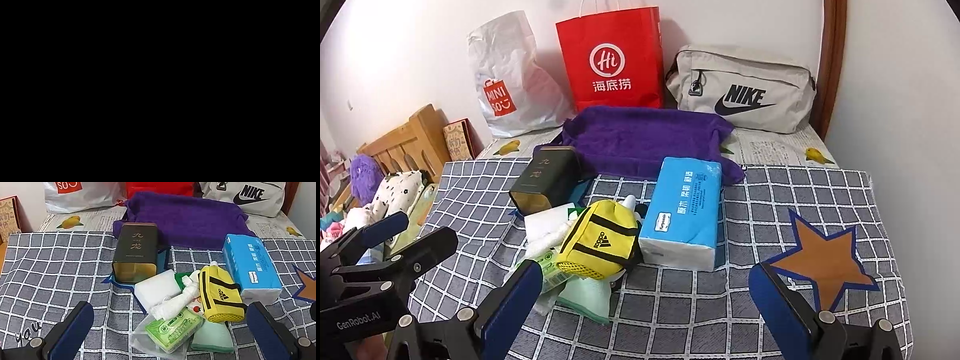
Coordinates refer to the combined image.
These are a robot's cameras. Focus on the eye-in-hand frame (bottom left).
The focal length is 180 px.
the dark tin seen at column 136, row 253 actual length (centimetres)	13
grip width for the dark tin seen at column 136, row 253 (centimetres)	8
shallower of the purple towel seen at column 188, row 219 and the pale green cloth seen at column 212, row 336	pale green cloth
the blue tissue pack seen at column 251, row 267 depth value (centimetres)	32
